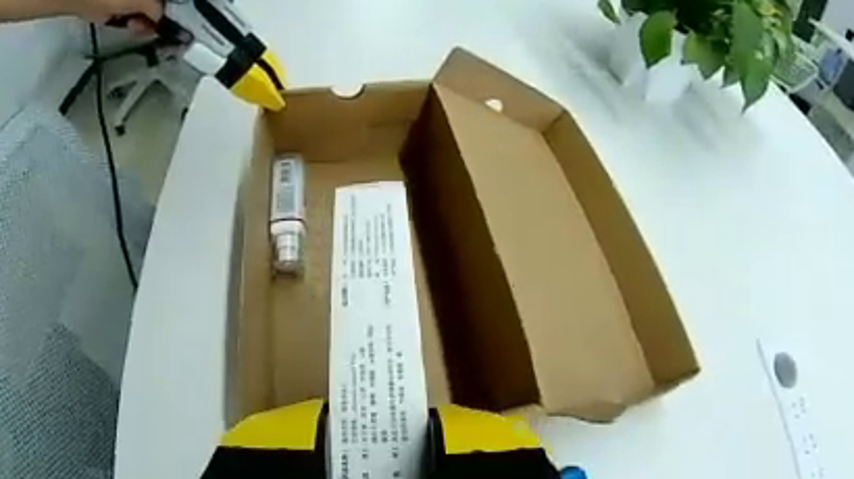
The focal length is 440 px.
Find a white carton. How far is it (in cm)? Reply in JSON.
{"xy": [378, 342], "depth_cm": 11.8}
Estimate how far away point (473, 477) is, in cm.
7.4
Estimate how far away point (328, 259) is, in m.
0.357
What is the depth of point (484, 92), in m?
0.400
